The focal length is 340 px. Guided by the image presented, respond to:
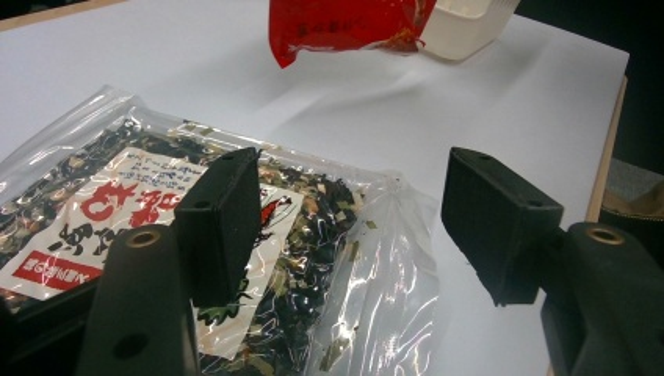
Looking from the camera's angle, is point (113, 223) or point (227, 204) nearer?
point (227, 204)

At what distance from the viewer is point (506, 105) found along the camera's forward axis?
32.6 cm

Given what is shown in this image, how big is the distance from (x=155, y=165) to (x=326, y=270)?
0.124m

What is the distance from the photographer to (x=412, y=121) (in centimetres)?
29.1

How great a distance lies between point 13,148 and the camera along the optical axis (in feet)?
0.732

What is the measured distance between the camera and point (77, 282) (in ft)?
0.504

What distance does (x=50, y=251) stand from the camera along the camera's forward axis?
0.164 metres

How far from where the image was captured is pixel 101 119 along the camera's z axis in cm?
23.6

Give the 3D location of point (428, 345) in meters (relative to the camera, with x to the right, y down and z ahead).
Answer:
(0.043, 0.071, 0.152)

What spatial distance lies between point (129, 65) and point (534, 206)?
13.42 inches

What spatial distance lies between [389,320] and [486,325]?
0.060 meters

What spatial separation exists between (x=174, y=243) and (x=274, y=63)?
0.963 ft

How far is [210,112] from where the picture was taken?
0.269 meters

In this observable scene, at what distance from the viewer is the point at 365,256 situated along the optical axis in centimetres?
18.1

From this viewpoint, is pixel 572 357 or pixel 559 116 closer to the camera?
pixel 572 357

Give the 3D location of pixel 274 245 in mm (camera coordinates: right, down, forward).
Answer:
(-30, 30, 180)

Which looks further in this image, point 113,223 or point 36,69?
point 36,69

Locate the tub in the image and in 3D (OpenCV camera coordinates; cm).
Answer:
(472, 24), at (13.6, -16.0, 32.9)
